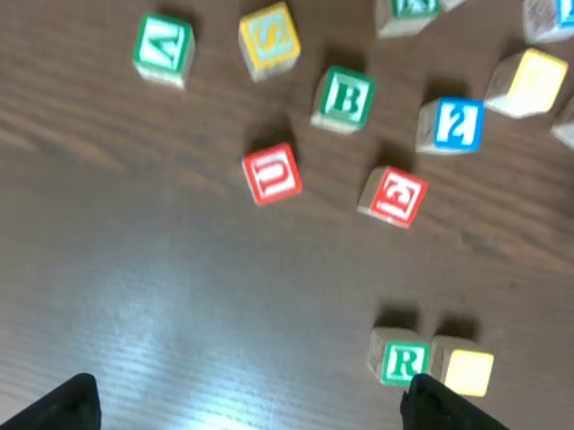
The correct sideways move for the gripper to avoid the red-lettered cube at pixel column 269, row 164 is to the left.
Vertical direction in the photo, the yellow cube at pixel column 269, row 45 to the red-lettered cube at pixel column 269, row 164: down.
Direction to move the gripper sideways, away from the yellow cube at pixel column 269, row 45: left.
